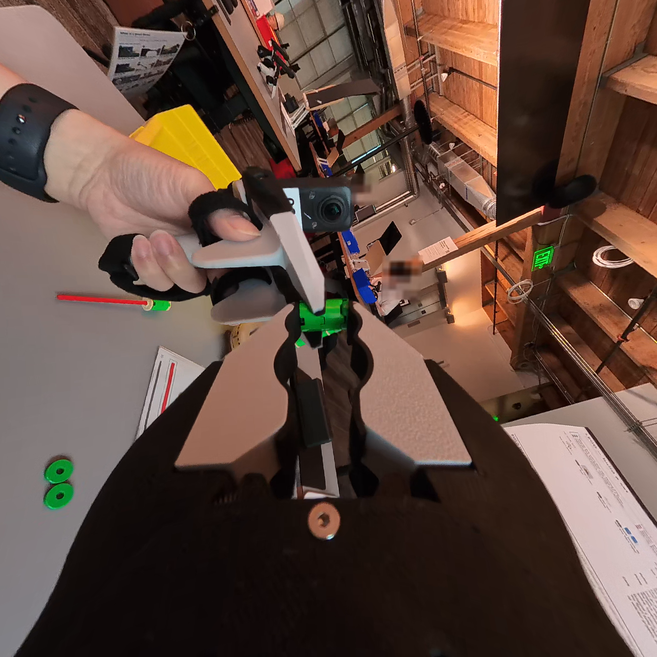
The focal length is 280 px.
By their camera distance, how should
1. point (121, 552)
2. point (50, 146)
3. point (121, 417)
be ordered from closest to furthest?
point (121, 552) → point (50, 146) → point (121, 417)

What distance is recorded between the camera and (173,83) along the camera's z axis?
1508mm

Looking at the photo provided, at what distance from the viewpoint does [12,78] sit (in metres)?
0.153

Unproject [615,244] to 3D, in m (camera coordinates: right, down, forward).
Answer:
(2.926, -0.861, 2.814)

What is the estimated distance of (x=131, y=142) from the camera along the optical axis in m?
0.165

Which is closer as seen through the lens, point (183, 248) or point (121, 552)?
point (121, 552)

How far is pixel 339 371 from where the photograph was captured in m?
3.478

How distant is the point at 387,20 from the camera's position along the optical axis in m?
4.715

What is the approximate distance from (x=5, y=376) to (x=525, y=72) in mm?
3403

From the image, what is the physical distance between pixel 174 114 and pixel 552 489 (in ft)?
2.628

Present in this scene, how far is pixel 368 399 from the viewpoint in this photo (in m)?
0.079

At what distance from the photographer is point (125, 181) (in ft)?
0.525

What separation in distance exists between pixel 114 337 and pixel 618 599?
0.644m

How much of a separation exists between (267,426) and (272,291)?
123mm

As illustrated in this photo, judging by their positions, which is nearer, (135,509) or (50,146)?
(135,509)

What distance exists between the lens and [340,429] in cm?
273.8

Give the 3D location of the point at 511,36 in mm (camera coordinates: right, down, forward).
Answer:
(1344, -2145, 2022)

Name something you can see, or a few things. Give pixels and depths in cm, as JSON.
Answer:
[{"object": "grey table", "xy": [71, 373], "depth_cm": 23.6}]
